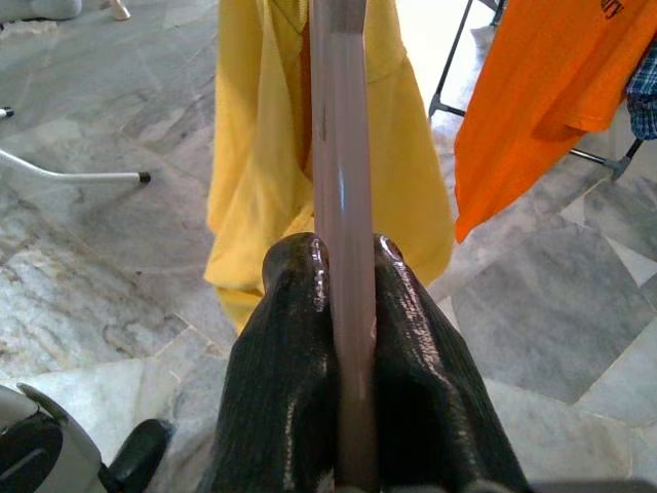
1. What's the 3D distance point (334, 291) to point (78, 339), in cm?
~92.7 centimeters
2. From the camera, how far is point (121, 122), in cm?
Somewhere near 123.3 centimeters.
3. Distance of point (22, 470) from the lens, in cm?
Maybe 37.1 centimeters.
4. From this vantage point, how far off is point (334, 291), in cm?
6.5 centimeters from the camera.
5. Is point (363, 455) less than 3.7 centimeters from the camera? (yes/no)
No
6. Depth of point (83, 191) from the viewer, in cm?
About 106.2 centimeters.
